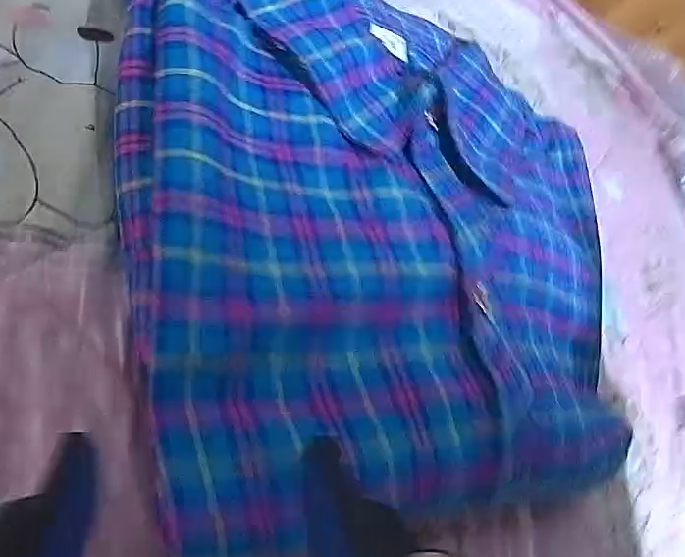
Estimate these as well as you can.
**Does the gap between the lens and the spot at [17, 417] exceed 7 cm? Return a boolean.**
True

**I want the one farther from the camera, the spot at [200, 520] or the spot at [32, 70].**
spot at [32, 70]

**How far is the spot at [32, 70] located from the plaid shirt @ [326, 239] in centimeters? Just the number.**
11.9

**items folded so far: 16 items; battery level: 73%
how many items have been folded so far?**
16 items

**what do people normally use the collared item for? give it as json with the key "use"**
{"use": "wearing on the upper body"}

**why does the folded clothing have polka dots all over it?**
it doesn't have polka dots, it has a plaid pattern.

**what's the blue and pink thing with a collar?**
a folded plaid shirt

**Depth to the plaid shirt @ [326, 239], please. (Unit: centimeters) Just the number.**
20.1

